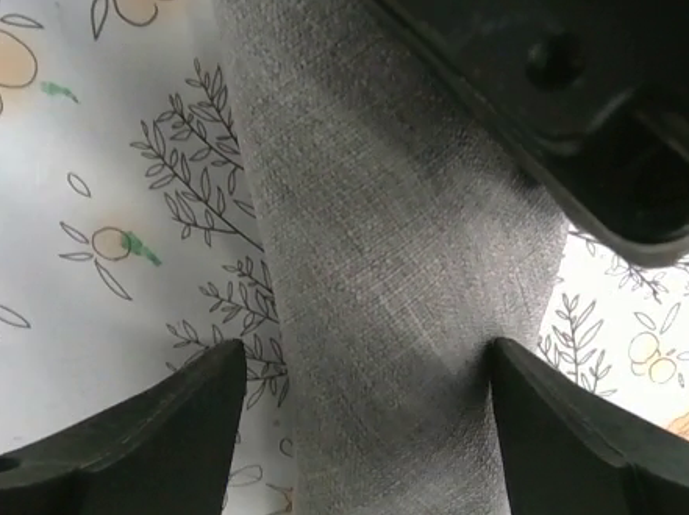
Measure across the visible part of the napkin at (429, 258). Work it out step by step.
Actual span ≈ 6.4 cm
Endpoints: (273, 279), (563, 241)
Span in pixels = √((563 - 273)² + (279 - 241)²) = 292 px
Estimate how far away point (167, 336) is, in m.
0.149
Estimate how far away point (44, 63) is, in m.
0.125
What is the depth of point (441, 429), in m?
0.138
